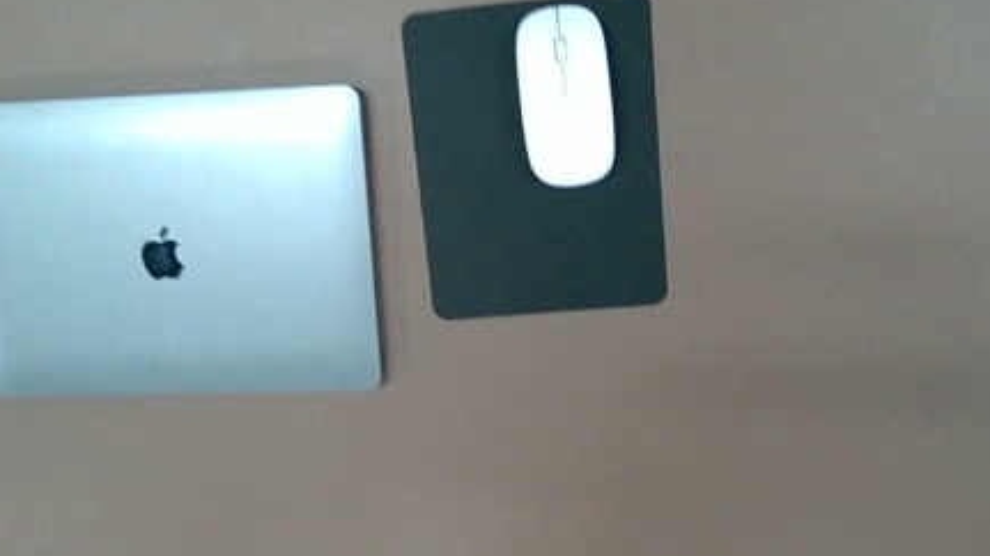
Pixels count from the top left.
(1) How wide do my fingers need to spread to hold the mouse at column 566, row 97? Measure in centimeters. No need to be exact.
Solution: About 6 cm.
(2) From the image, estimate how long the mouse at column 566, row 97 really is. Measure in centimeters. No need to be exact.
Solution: Roughly 12 cm.
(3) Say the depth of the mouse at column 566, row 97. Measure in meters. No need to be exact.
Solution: Depth: 0.58 m.
